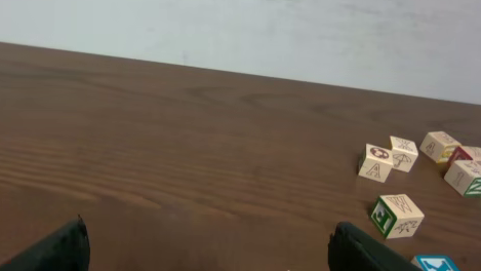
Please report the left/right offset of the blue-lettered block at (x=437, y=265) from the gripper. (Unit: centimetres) 18.1cm right to line up with the blue-lettered block at (x=437, y=265).
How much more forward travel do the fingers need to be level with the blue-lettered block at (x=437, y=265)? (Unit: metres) Estimated 0.114m.
